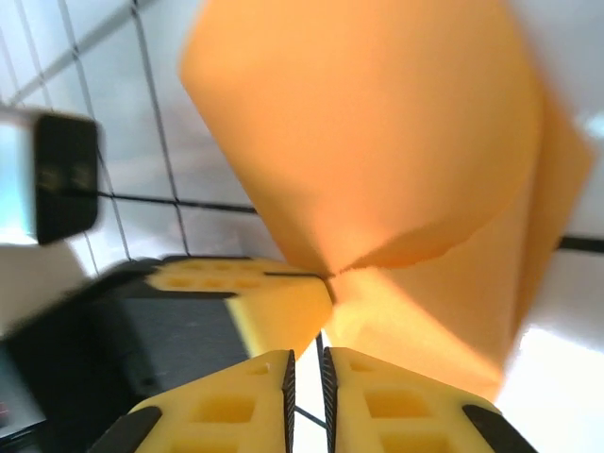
the point at x=18, y=188 distance to camera ... 4.4 in
the paper at x=377, y=141 distance from lens ... 4.4 in
the point at x=305, y=265 range from camera ... 5.9 in
the point at x=97, y=347 farther than the point at x=36, y=416 by ... 0.8 in
the point at x=17, y=133 distance to camera ... 4.3 in
the point at x=402, y=371 distance to camera ... 3.0 in
